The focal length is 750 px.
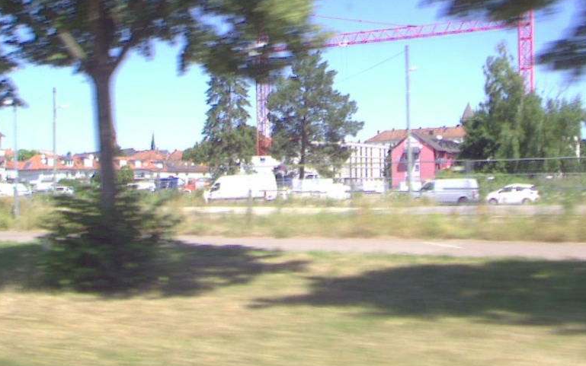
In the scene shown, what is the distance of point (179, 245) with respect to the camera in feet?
64.2

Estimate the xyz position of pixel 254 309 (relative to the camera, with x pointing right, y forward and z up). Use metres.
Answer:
(-0.47, 9.09, -1.49)

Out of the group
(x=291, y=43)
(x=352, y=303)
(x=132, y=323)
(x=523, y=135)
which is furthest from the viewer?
(x=523, y=135)

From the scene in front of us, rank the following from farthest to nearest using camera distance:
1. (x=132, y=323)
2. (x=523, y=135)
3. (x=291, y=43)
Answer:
(x=523, y=135) → (x=291, y=43) → (x=132, y=323)

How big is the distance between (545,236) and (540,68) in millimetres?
9404

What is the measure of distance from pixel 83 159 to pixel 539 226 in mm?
10610

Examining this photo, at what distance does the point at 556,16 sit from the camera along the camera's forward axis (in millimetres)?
8539

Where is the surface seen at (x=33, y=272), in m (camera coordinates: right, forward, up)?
(-4.20, 11.97, -1.40)

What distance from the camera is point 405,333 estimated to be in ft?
24.4

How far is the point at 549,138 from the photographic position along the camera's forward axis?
6533cm

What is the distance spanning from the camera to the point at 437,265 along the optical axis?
12530 millimetres

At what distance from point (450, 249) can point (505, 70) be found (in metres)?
8.59

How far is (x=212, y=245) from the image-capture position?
63.8 feet

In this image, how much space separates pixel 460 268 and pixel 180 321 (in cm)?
579

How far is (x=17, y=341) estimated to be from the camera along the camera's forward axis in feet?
23.0

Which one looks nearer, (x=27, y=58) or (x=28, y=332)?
(x=28, y=332)

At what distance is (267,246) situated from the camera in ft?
60.7

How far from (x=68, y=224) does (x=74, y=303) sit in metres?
2.41

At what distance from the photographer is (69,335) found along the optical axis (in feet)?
23.7

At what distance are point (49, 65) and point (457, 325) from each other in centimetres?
807

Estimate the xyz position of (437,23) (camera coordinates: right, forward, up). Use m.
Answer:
(1.53, 8.00, 1.62)

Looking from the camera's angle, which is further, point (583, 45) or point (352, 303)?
point (352, 303)

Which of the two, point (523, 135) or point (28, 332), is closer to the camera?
point (28, 332)
